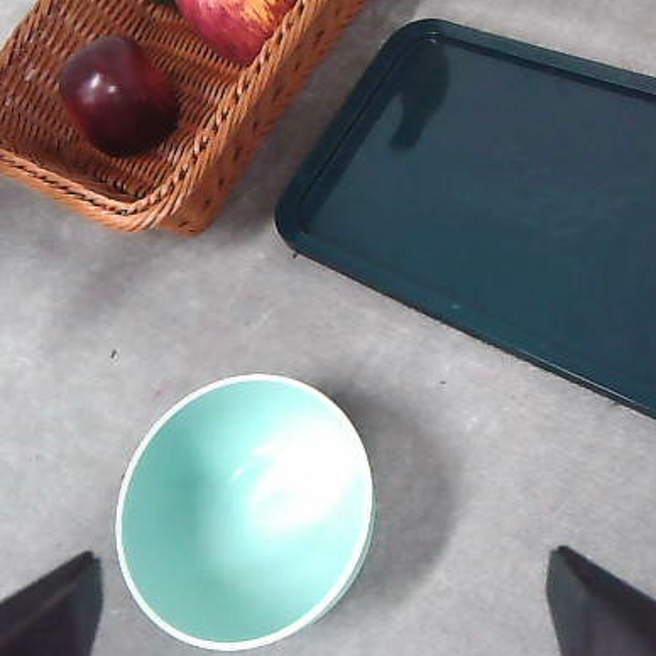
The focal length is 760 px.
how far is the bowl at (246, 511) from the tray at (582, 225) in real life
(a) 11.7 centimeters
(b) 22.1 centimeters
(b) 22.1 centimeters
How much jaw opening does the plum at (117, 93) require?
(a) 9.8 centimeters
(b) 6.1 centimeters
(b) 6.1 centimeters
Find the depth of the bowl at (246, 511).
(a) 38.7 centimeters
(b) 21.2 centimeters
(a) 38.7 centimeters
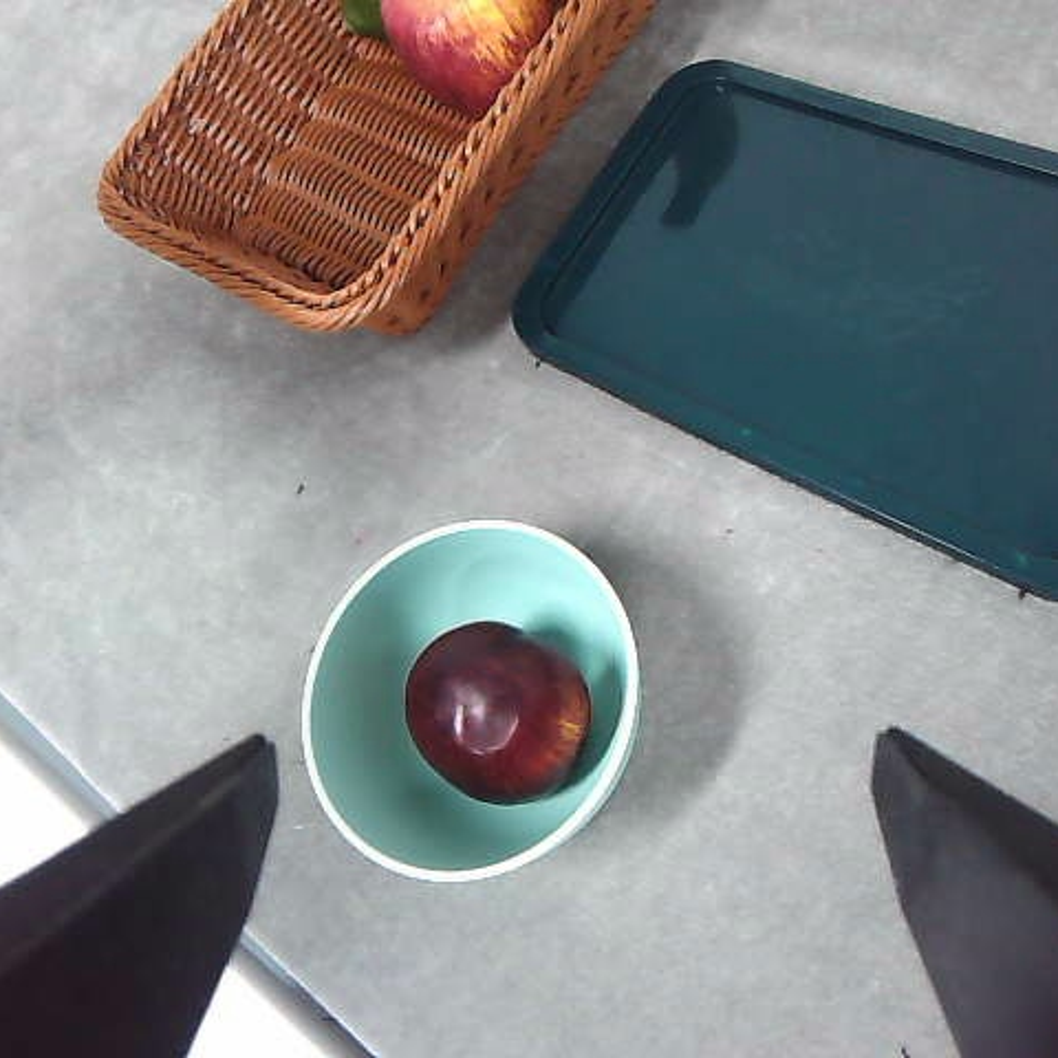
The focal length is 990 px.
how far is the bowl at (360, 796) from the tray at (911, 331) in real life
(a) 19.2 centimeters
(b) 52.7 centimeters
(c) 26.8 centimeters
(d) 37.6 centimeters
(c) 26.8 centimeters
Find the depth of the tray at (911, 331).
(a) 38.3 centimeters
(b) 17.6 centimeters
(a) 38.3 centimeters
